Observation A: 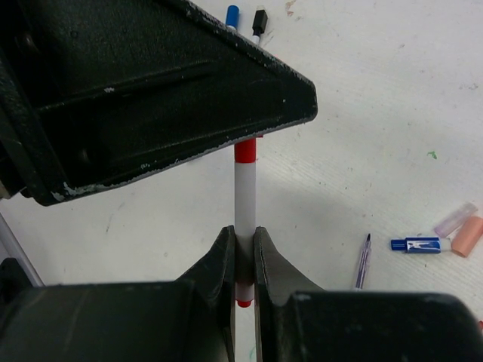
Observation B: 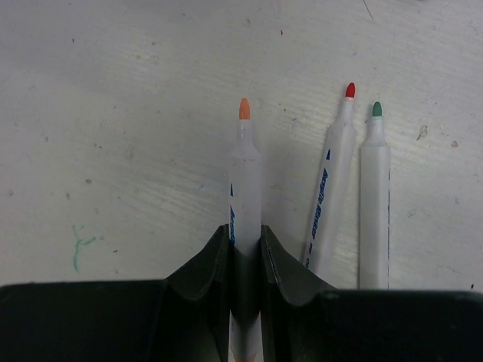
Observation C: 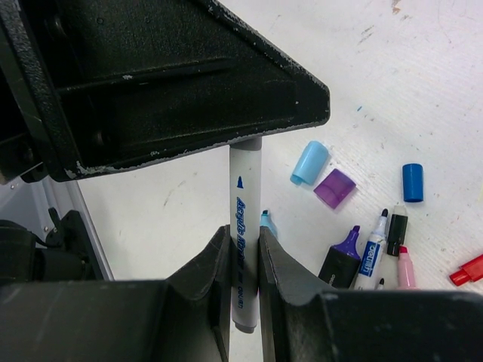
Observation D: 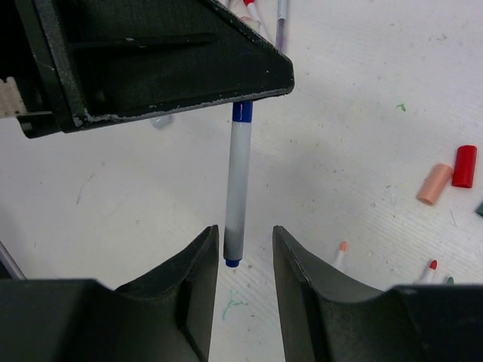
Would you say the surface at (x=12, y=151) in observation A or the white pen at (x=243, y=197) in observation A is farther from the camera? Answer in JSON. {"estimate": "white pen at (x=243, y=197) in observation A"}
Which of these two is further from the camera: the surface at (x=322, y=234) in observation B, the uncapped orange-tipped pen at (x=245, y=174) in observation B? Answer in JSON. {"estimate": "surface at (x=322, y=234) in observation B"}
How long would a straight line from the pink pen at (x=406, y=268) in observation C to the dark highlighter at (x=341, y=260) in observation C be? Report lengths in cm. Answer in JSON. {"estimate_cm": 4.9}
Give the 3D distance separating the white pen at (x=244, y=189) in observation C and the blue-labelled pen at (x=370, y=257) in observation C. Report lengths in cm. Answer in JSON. {"estimate_cm": 17.4}
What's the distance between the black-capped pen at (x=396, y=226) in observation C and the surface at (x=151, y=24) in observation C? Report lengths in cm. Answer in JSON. {"estimate_cm": 23.2}
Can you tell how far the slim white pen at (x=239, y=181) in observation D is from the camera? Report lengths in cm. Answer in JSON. {"estimate_cm": 13.0}
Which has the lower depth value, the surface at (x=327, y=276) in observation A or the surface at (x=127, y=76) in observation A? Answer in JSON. {"estimate": "surface at (x=127, y=76) in observation A"}
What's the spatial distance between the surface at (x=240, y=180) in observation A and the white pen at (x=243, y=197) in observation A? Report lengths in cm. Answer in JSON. {"estimate_cm": 0.7}
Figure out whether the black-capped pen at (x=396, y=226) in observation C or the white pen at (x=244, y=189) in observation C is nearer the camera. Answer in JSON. {"estimate": "white pen"}
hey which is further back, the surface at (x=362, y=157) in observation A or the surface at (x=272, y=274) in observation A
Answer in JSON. {"estimate": "surface at (x=362, y=157) in observation A"}
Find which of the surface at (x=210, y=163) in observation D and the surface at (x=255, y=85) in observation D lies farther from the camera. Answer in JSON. {"estimate": "surface at (x=210, y=163) in observation D"}
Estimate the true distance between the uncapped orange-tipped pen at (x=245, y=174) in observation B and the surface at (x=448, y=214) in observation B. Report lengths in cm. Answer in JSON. {"estimate_cm": 10.0}
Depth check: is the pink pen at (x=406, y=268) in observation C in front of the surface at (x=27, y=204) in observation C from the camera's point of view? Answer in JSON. {"estimate": true}
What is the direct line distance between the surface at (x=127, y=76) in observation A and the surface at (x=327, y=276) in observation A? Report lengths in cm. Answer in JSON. {"estimate_cm": 23.0}
